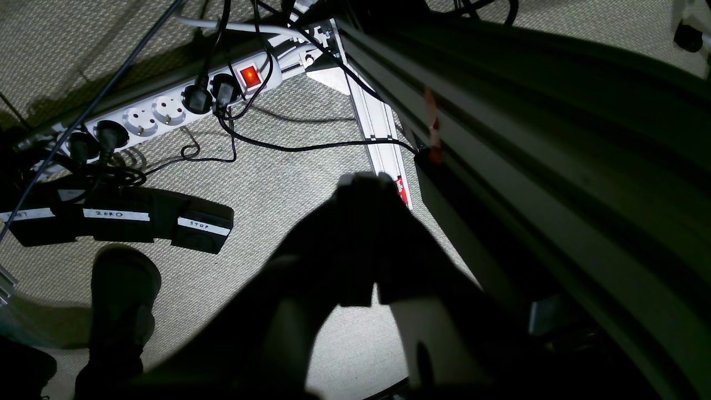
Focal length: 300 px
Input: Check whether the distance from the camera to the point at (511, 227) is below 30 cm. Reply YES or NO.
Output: YES
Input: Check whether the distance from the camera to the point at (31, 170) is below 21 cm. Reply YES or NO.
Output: NO
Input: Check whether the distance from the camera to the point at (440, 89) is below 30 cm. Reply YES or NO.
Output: YES
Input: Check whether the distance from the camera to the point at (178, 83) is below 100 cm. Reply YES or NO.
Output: YES
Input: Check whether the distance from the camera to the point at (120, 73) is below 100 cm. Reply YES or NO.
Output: YES
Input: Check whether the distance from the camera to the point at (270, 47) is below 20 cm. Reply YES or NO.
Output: NO
